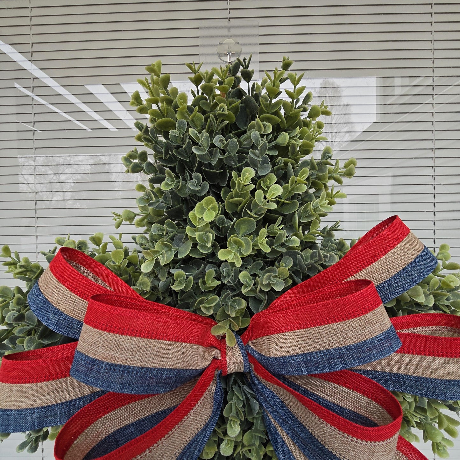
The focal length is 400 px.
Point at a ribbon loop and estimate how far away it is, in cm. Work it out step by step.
Pixel: (323, 331)
Edges: (247, 345), (389, 320)
Size in the image = √((389 - 247)² + (345 - 320)²) = 144 px
True size ≈ 12.6 cm
Depth = focal length × true size / size in the image = 400 × 12.6 / 144 = 35.0 cm
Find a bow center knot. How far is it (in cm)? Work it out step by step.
Pixel: (234, 357)
Edges: (235, 334), (236, 371)
Size in the image = √((236 - 235)² + (371 - 334)²) = 37 px
True size ≈ 3.7 cm
Depth = focal length × true size / size in the image = 400 × 3.7 / 37 = 40.0 cm
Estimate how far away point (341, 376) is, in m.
0.371
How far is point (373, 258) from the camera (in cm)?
38.8
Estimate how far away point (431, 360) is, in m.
0.368
